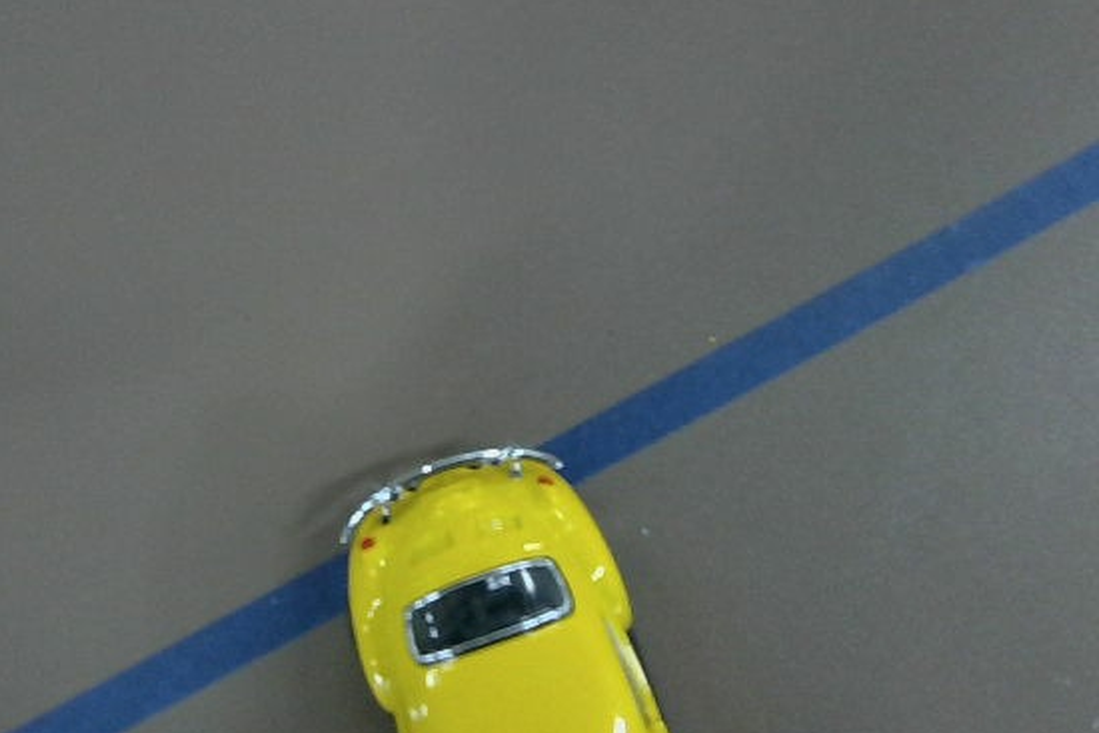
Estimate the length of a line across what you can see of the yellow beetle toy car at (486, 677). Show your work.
True size ≈ 3.9 cm
Opposite edges: (387, 709), (628, 632)
Size in the image = √((628 − 387)² + (709 − 632)²) = 253 px
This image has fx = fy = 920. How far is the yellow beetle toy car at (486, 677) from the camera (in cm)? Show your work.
Depth = focal length × true size / size in the image = 920 × 3.9 / 253 = 14.2 cm
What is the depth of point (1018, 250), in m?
0.18
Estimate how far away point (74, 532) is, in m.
0.17
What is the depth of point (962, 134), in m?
0.18
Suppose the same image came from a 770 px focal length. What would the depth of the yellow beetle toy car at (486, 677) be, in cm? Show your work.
Depth = focal length × true size / size in the image = 770 × 3.9 / 253 = 11.9 cm
